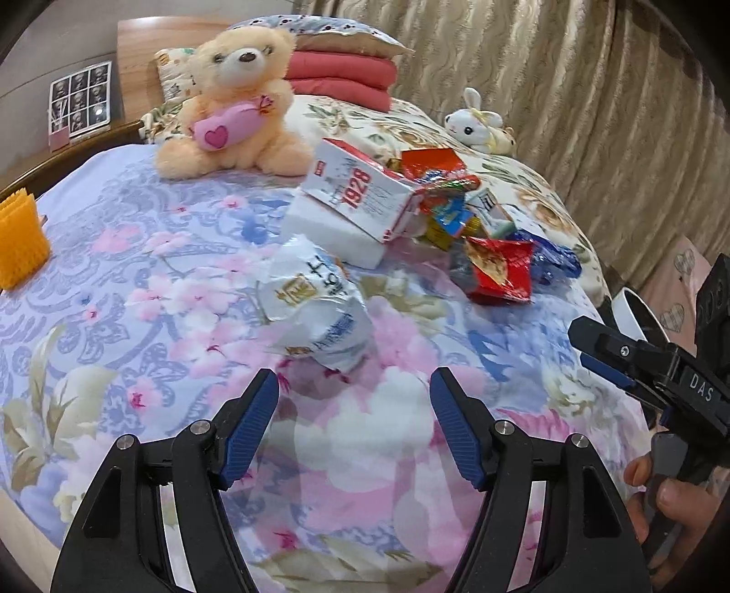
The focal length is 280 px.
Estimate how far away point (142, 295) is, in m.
0.152
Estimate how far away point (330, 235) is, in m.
0.201
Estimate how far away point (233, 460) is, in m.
0.066
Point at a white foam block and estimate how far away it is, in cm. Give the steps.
Pixel: (308, 217)
Endpoints: (287, 212), (382, 257)
Size in the image = √((382 − 287)² + (257 − 212)²) = 105 px
Actual size ≈ 7.8 cm
Depth = focal length × actual size ÷ size in the image = 280 × 7.8 ÷ 105 = 20.8 cm
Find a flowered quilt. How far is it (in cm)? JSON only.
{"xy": [138, 330], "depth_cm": 13.4}
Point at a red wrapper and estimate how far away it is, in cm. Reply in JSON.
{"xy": [500, 264], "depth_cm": 20.7}
